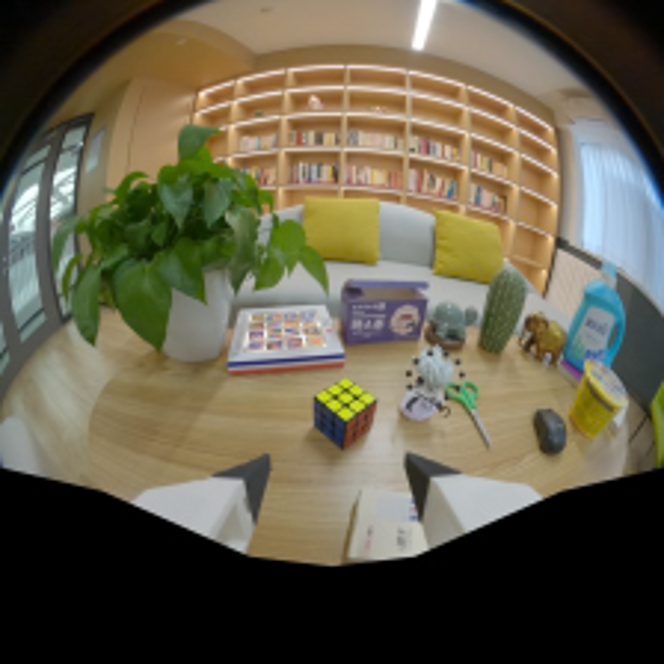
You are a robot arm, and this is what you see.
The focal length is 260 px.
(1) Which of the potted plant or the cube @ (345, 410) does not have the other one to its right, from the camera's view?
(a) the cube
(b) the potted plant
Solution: (a)
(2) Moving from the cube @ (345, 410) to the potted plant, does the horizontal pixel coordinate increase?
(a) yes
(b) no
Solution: (b)
